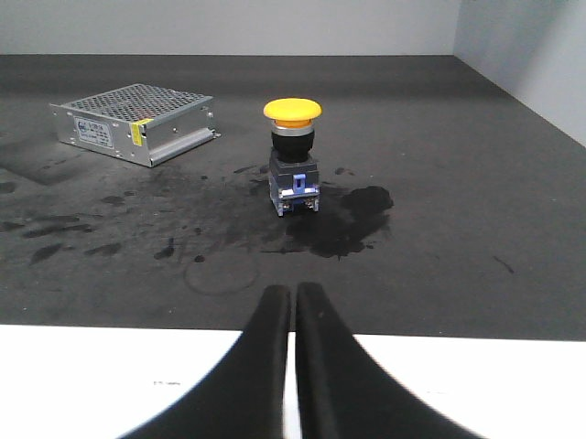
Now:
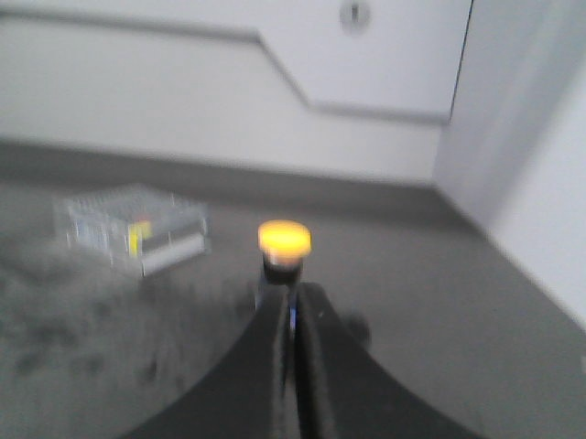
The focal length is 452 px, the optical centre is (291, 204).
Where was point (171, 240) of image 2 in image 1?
[178, 133]
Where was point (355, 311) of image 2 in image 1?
[375, 183]
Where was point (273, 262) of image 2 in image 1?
[281, 131]
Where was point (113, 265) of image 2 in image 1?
[120, 161]
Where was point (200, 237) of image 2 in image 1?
[208, 128]
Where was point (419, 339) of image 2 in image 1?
[444, 203]
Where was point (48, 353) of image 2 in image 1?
[63, 243]
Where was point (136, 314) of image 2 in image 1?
[149, 202]
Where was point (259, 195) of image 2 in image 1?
[266, 84]
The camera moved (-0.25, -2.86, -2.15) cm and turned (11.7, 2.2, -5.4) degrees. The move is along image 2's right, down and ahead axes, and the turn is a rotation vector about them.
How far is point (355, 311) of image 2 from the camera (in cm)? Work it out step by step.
Same point in image 1: (375, 183)
Lens distortion: small
Without the rotation = (375, 183) rotated by (-11.7, -2.2, 5.4) degrees = (355, 283)
Parallax in y = 283 - 311 = -28 px
Pixels from centre = 283 - 204 = 79 px
Depth = (focal length * move down - pixels from centre * move ahead) / parallax = (452 * (-2.86) - 79 * (-2.15)) / (-28) = (-1292.72 - (-169.85)) / (-28) = -1122.87 / (-28) = 40.1 cm
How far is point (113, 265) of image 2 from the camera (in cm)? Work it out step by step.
Same point in image 1: (120, 161)
Lens distortion: small
Without the rotation = (120, 161) rotated by (-11.7, -2.2, 5.4) degrees = (101, 237)
Parallax in y = 237 - 265 = -28 px
Pixels from centre = 237 - 204 = 33 px
Depth = (focal length * move down - pixels from centre * move ahead) / parallax = (452 * (-2.86) - 33 * (-2.15)) / (-28) = (-1292.72 - (-70.95)) / (-28) = -1221.77 / (-28) = 43.6 cm
